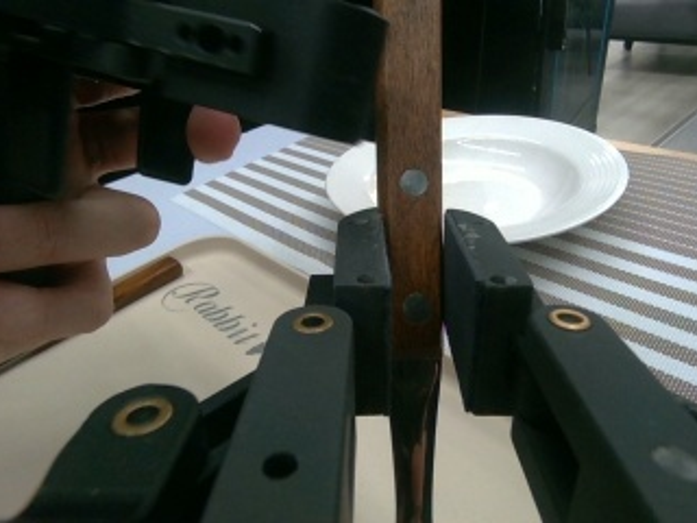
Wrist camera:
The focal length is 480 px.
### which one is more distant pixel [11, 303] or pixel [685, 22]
pixel [685, 22]

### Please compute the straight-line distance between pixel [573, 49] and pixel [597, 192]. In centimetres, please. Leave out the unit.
155.1

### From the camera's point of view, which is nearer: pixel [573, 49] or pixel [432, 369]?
pixel [432, 369]

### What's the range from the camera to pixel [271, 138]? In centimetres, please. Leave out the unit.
55.6

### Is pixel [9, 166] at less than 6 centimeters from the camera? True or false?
False

